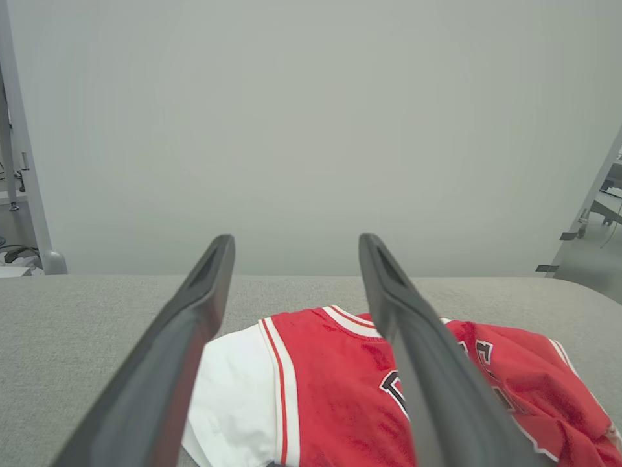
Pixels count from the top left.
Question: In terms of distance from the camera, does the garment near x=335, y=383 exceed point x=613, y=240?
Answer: No.

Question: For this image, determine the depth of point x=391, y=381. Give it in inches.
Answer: 10.6 in.

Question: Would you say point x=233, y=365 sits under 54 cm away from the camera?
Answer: Yes.

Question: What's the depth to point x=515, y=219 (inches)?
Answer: 30.2 in.

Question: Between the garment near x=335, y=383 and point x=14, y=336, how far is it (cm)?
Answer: 32.7 cm.

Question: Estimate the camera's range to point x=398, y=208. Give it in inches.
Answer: 27.8 in.

